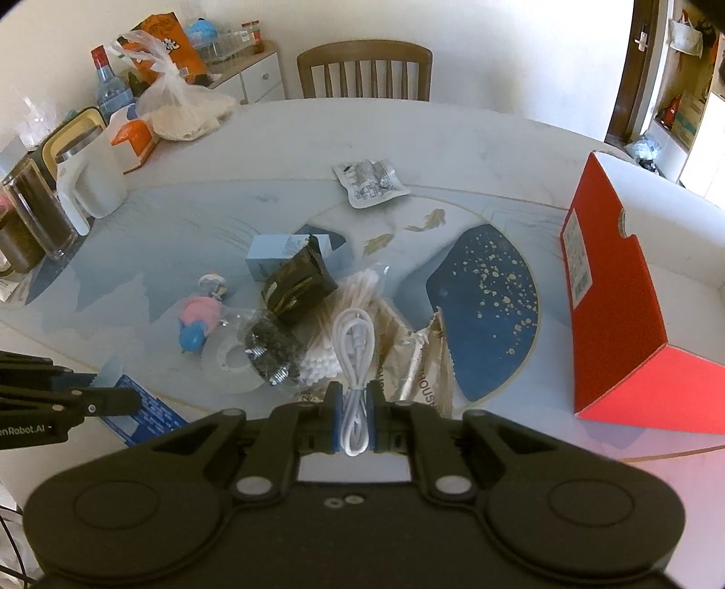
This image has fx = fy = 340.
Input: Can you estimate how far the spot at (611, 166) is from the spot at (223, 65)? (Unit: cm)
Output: approximately 94.4cm
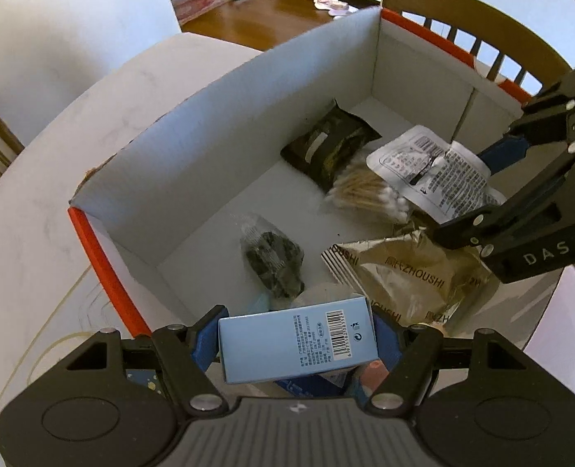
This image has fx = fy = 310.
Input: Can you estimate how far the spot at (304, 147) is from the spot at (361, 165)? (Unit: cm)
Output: approximately 5.0cm
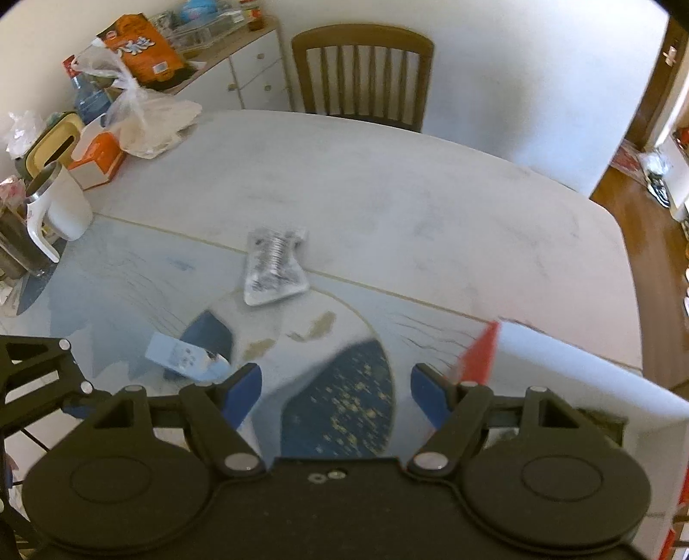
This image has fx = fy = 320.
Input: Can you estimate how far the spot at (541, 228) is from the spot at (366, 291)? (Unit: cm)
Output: approximately 23.2cm
